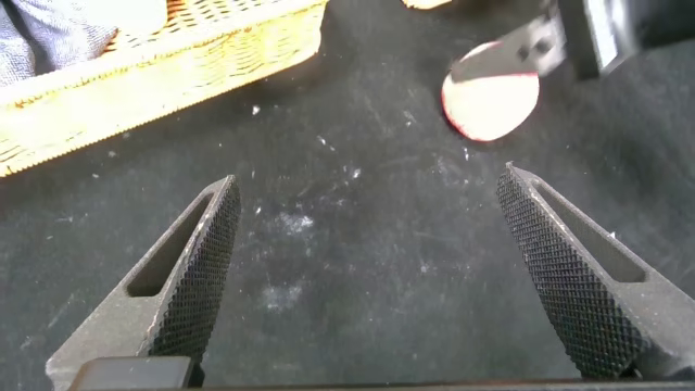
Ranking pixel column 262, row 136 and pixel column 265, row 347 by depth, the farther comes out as pixel column 262, row 136.
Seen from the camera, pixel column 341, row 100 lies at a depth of 0.29 m.
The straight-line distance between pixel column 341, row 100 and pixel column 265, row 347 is 0.19 m.
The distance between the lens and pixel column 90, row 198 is 0.22 m.
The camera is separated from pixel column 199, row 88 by 0.25 m.
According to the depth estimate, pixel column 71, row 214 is 0.22 m from the camera.
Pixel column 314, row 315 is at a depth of 0.23 m.
